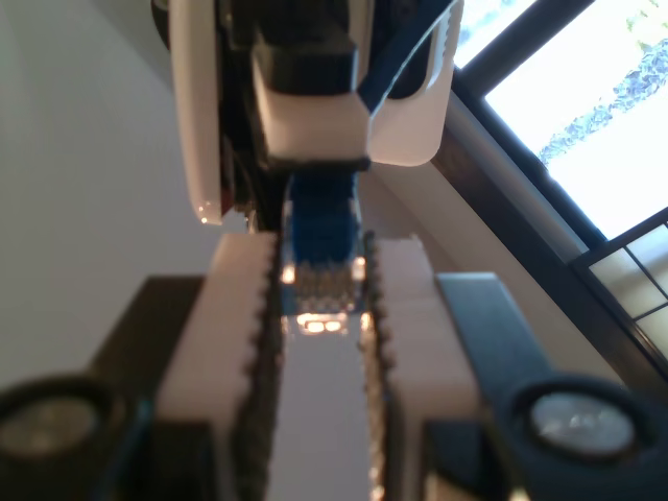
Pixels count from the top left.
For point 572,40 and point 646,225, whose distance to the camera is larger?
Between point 646,225 and point 572,40, the one that lies farther from the camera is point 572,40.
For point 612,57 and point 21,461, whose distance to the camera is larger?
Between point 21,461 and point 612,57, the one that lies farther from the camera is point 612,57.
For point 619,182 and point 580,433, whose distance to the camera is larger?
Between point 580,433 and point 619,182, the one that lies farther from the camera is point 619,182.
